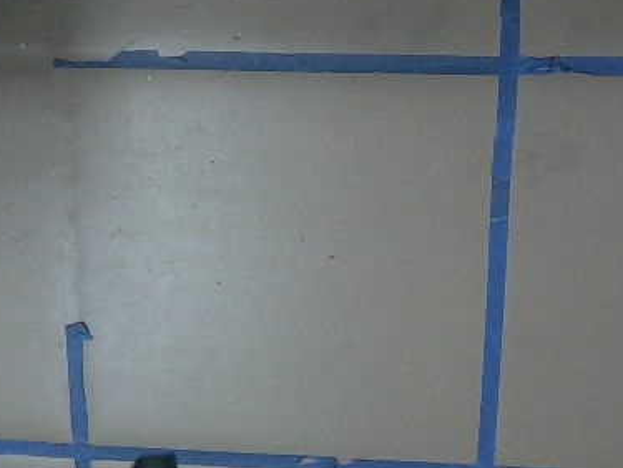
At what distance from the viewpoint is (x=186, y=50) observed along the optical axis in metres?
0.420

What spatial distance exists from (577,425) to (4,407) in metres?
0.346

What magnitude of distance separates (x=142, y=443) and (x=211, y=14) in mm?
262

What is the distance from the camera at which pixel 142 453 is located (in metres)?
0.488

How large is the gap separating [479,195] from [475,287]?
0.054m

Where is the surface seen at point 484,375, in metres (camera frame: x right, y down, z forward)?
(0.100, 0.082, 0.447)

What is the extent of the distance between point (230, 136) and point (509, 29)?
0.534ft

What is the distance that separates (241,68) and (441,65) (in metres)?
0.109

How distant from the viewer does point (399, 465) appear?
469 mm

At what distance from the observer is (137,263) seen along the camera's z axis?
0.456 metres

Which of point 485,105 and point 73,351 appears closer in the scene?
point 485,105

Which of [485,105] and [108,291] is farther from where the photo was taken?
[108,291]

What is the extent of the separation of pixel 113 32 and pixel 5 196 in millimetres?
117

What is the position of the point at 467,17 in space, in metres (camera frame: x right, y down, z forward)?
(0.083, -0.115, 0.397)

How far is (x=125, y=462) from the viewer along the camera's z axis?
0.490 metres

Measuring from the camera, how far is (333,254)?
440 mm

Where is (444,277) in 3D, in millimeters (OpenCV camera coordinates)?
(76, 25, 435)

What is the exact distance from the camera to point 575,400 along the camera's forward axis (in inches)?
17.51

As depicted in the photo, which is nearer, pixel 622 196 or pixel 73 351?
pixel 622 196

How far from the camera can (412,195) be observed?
425 millimetres

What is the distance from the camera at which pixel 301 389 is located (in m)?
0.464
